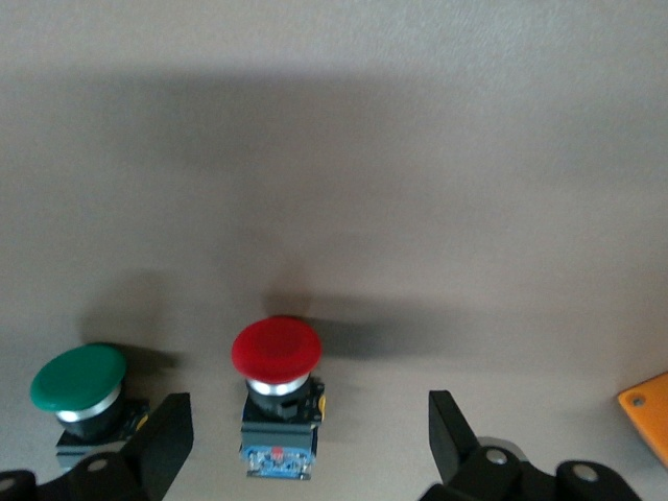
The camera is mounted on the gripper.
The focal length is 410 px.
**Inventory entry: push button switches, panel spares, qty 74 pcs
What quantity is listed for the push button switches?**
74 pcs

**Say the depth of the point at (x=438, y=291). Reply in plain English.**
Roughly 18.2 cm.

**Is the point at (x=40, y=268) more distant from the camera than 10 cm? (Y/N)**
Y

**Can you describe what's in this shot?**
A green and a red mushroom-head push button sit on a plain grey surface, with black gripper fingers along the bottom edge and part of an orange object at the right.

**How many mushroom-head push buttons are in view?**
Two

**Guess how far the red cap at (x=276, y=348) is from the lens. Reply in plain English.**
Roughly 17.5 cm from the viewpoint.

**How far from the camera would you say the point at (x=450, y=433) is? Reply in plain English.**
I'd say 11.9 cm.

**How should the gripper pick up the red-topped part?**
Grip it gently around the body below the red head so the button doesn't get pressed.

